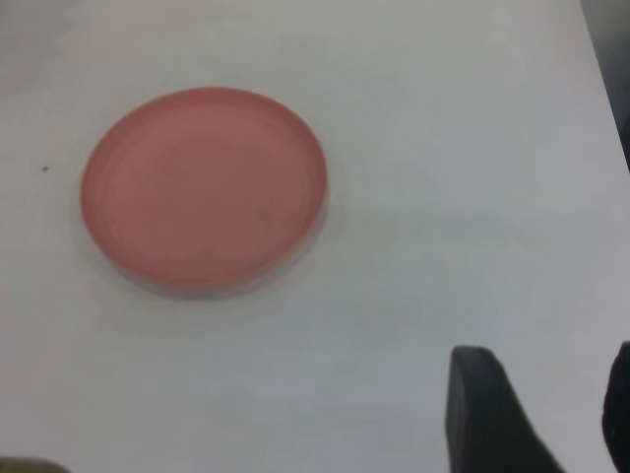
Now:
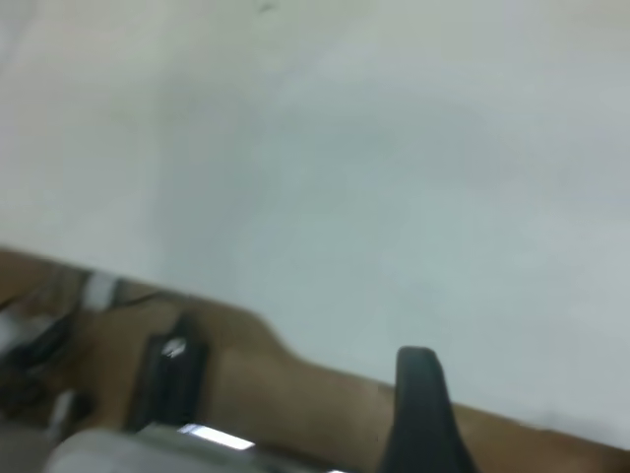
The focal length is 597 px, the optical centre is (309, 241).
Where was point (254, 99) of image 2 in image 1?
[51, 240]
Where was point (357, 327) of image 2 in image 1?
[170, 449]
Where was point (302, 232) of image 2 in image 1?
[107, 361]
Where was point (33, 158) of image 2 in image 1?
out of view
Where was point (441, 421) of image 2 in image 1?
on the gripper
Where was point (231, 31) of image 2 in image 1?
[26, 181]
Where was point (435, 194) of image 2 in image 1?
[235, 307]
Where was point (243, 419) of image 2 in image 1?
out of view
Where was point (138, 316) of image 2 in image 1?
out of view
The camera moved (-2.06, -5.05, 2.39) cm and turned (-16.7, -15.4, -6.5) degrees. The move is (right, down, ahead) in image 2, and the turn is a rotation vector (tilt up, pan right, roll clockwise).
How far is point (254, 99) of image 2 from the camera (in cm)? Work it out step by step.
Same point in image 1: (51, 240)
Lens distortion: small
Corrected for the turn = (51, 240) rotated by (16.7, 15.4, 6.5) degrees = (230, 47)
Disparity in y = 47 - 99 = -52 px
Pixels from centre = 47 - 241 = -194 px
Depth = (focal length × move down - pixels from centre × move ahead) / disparity = (597 × (-5.05) - (-194) × 2.39) / (-52) = (-3014.85 - (-463.66)) / (-52) = -2551.19 / (-52) = 49.1 cm
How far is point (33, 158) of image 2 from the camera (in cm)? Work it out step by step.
Same point in image 1: out of view, so can't triangulate
Depth by eye ≈ 51.2 cm
